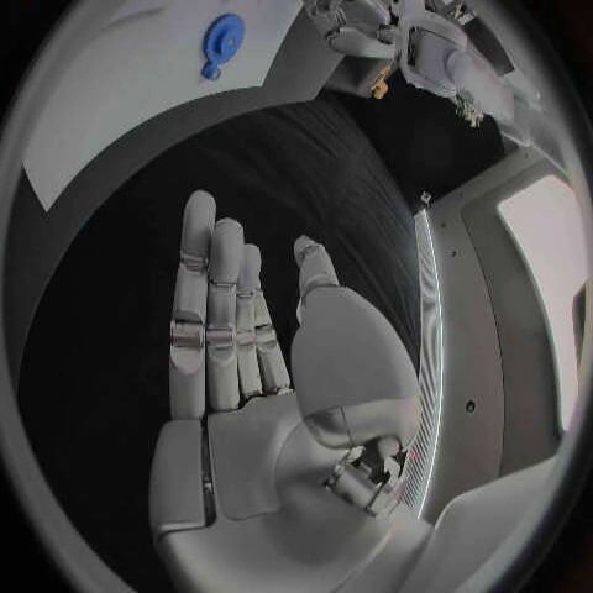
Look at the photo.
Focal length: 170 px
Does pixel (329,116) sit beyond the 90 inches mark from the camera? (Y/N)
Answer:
N.
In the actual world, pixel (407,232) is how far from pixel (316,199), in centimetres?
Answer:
144.5 centimetres.
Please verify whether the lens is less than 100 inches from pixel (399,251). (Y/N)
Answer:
Y.
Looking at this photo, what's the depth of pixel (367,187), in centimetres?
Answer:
126.0 centimetres.
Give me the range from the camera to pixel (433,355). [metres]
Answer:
1.213 metres.
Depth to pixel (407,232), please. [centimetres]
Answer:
163.1 centimetres.
